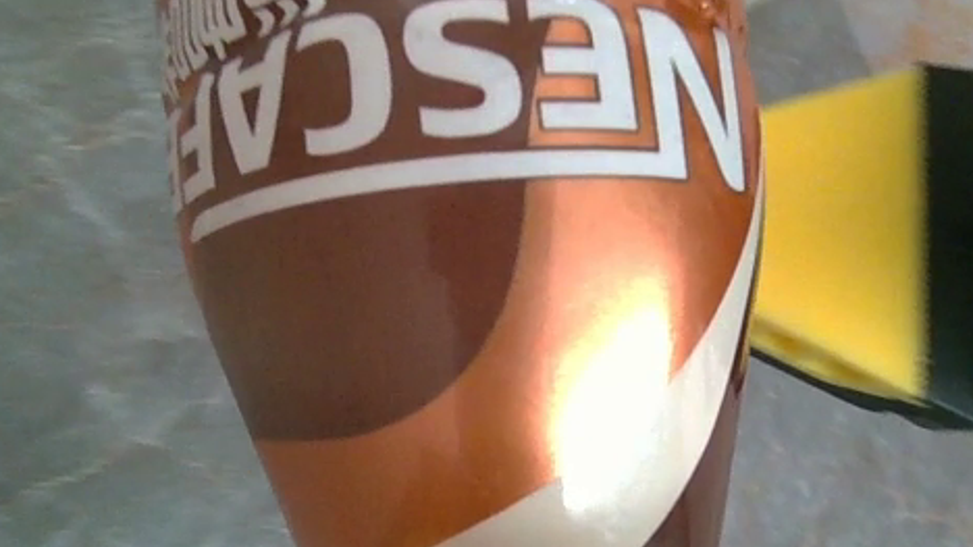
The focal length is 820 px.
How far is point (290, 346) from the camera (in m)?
0.061
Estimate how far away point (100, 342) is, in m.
0.176
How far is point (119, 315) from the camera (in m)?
0.180
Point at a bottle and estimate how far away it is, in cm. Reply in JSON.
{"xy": [489, 288], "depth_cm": 5.7}
